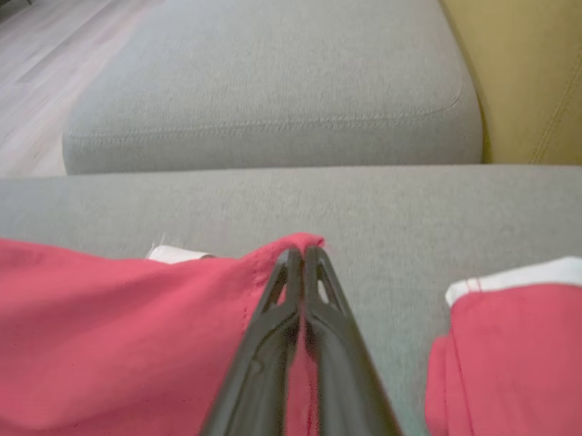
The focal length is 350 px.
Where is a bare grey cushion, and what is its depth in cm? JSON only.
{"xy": [289, 67], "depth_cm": 42.9}
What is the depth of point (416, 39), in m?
0.450
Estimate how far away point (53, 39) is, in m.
1.763
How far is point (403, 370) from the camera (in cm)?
16.7
